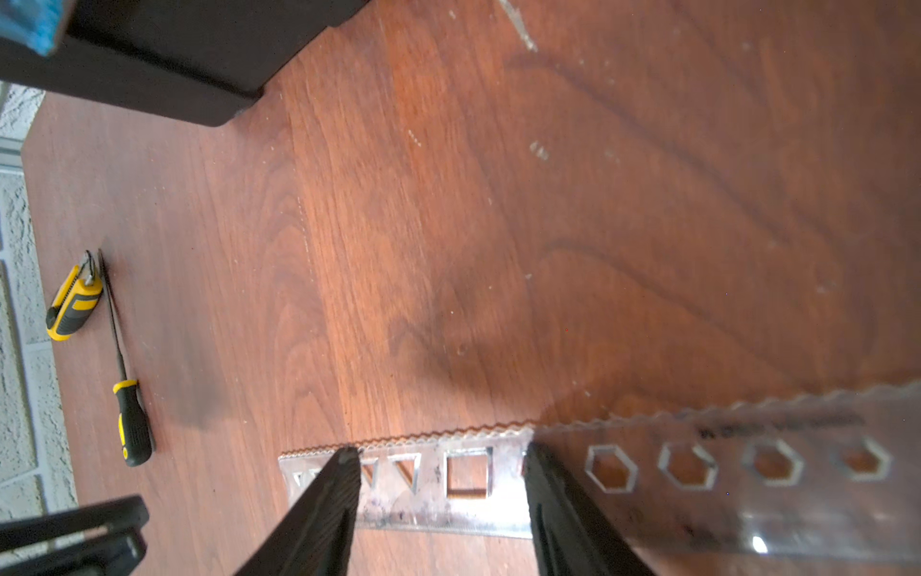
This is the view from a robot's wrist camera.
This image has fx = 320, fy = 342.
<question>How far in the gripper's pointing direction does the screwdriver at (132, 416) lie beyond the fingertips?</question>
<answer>11.1 cm.</answer>
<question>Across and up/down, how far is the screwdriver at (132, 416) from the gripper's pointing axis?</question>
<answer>24.0 cm to the left, 10.5 cm down.</answer>
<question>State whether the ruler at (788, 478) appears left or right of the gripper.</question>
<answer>Right.</answer>
